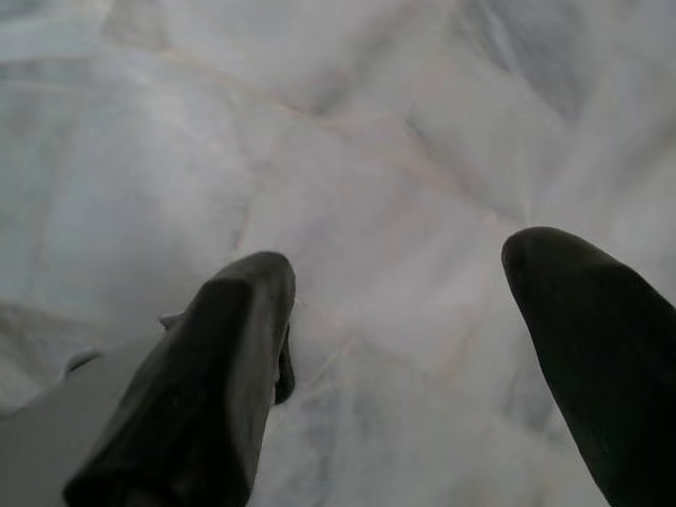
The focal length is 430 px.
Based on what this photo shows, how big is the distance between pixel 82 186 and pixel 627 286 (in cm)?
69.6

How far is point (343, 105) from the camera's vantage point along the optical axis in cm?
63.2

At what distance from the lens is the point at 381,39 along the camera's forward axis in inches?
24.93

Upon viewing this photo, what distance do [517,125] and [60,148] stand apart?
67.7 centimetres

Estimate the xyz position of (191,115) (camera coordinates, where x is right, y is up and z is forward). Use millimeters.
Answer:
(-214, 192, 621)

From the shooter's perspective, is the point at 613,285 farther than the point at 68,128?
No

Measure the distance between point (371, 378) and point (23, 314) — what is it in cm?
51.7

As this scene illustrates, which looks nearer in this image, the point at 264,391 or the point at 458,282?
the point at 264,391

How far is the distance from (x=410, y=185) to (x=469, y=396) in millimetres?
336

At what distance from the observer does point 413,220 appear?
64.3cm

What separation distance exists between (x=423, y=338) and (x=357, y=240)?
17.9 cm

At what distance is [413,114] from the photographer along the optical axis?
2.096ft

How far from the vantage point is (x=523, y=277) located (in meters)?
0.092

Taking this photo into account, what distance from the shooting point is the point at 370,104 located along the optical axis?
0.635 meters

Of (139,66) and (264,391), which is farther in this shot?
(139,66)

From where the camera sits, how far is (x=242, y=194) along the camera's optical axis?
2.061 ft

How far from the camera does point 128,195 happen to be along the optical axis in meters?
0.620

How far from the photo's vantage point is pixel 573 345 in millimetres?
73

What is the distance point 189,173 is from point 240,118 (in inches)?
4.30

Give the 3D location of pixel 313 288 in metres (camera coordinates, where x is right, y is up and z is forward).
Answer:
(-0.038, -0.061, 0.637)

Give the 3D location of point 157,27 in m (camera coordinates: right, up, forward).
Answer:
(-0.262, 0.318, 0.616)
